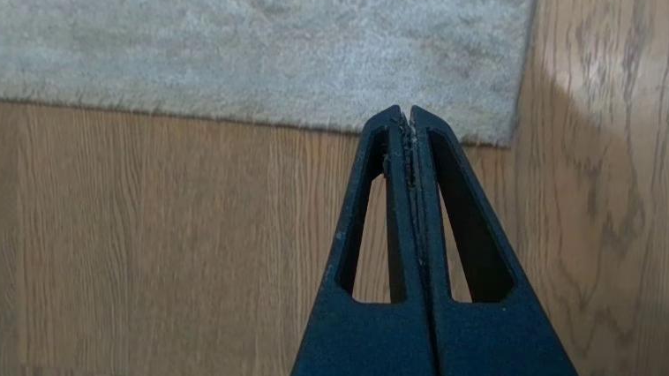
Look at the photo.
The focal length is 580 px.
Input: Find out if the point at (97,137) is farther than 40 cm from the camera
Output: yes
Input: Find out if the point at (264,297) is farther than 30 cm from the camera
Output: yes
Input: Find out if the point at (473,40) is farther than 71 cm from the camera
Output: no
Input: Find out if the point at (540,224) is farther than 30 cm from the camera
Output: yes
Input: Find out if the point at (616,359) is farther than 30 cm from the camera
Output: yes
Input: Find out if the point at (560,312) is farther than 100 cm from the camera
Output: no
